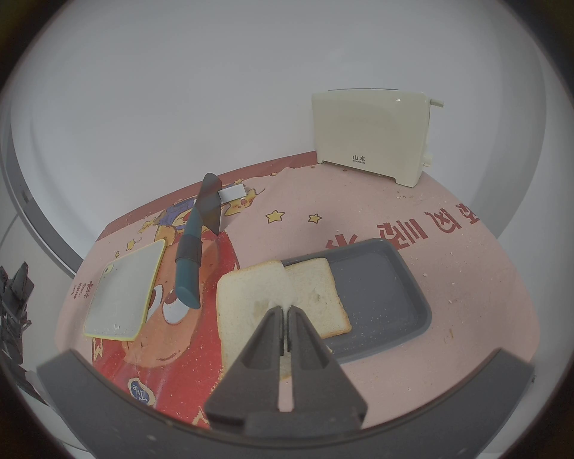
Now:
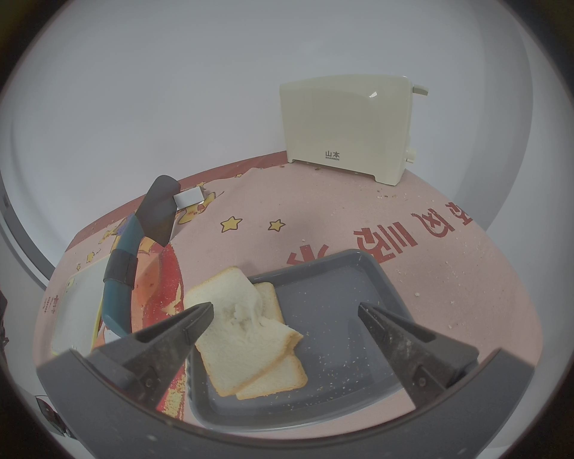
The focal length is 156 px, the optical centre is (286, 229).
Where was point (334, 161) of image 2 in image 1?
[360, 164]
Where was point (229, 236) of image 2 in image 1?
[275, 226]
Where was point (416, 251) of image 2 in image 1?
[426, 243]
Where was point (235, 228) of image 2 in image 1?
[279, 219]
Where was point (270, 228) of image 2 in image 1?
[309, 220]
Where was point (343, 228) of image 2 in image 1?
[368, 222]
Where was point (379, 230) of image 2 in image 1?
[397, 224]
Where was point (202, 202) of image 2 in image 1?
[244, 197]
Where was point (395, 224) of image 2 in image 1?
[410, 220]
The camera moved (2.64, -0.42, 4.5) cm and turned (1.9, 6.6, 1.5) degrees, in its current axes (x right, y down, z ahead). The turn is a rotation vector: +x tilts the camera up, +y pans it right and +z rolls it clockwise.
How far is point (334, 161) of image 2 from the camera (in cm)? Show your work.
Same point in image 1: (360, 164)
Lens distortion: too large to triangulate
Depth ≈ 24.9 cm
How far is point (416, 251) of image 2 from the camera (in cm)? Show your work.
Same point in image 1: (426, 243)
Lens distortion: too large to triangulate
Depth ≈ 12.9 cm
